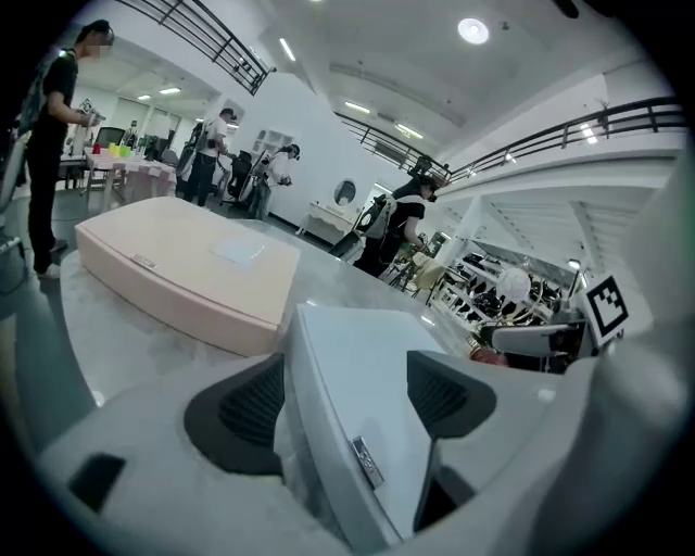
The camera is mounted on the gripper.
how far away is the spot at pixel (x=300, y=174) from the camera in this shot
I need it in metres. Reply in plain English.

The range from the camera to the spot at pixel (x=300, y=174) is 3.197 metres.

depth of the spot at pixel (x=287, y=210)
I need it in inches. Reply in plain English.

Measured from the camera, the spot at pixel (x=287, y=210) is 137.4 inches away.

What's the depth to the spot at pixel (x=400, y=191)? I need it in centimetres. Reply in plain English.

Looking through the camera, the spot at pixel (x=400, y=191) is about 126.6 centimetres away.

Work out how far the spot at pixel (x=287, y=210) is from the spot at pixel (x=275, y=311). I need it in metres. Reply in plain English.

From the spot at pixel (x=287, y=210) to the spot at pixel (x=275, y=311) it is 3.869 metres.

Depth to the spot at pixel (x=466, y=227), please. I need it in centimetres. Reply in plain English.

In camera coordinates, the spot at pixel (x=466, y=227) has a depth of 239.3 centimetres.

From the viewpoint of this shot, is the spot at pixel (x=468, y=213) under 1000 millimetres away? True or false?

false

